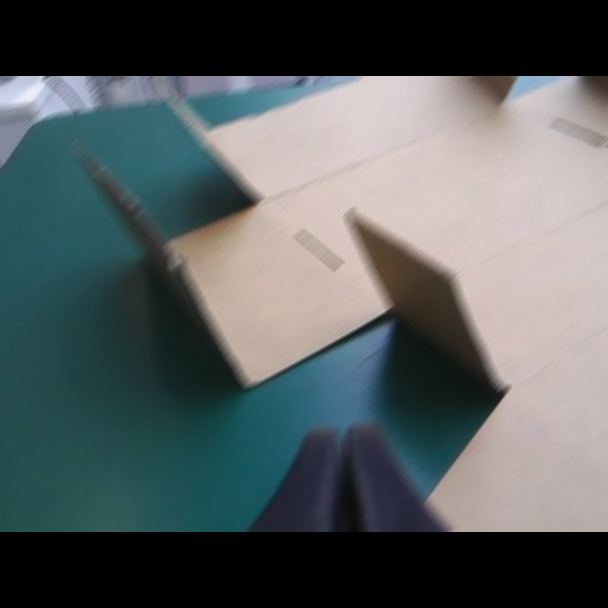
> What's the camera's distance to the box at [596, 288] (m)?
0.407 m
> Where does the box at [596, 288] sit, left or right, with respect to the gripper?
right
